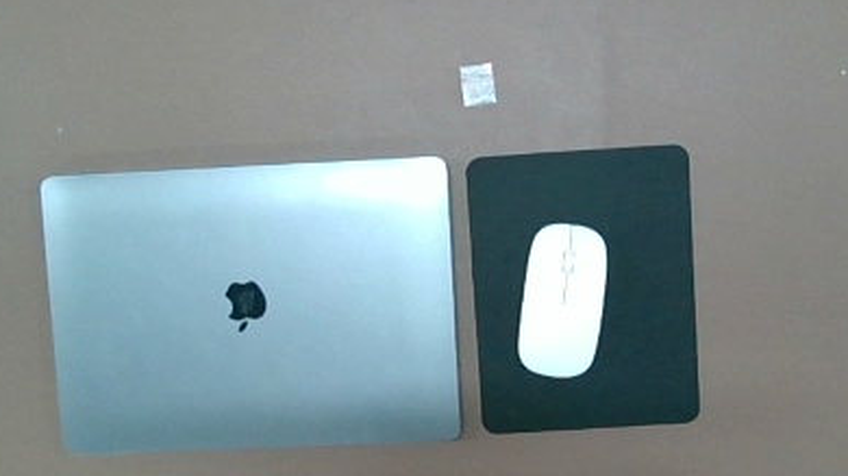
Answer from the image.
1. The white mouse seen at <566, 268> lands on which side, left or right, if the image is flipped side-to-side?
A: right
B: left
B: left
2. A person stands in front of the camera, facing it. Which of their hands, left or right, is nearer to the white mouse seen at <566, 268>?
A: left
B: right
A: left
